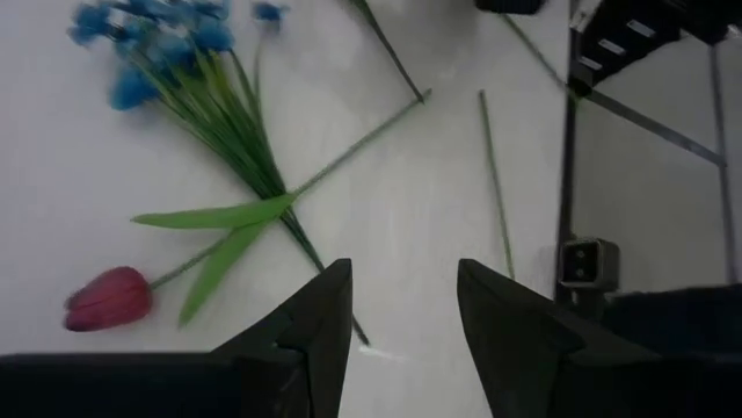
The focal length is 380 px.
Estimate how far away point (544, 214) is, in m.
0.387
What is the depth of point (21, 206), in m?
0.240
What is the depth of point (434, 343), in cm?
31.4
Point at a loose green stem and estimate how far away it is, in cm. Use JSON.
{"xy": [496, 185], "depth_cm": 37.4}
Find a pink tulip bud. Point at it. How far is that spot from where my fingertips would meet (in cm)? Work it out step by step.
Where the fingertips would meet: pixel (408, 278), depth ≈ 11.0 cm
Pink tulip bud: pixel (110, 298), depth ≈ 22.0 cm
Ahead = object depth - fingertip depth = 22.0 - 11.0 = 11.0 cm
Right of the fingertips ≈ -16.5 cm
Down from the fingertips ≈ 3.2 cm
Straight-line distance = √(ahead² + right² + down²) = √(11.0² + (-16.5)² + 3.2²) = 20.1 cm
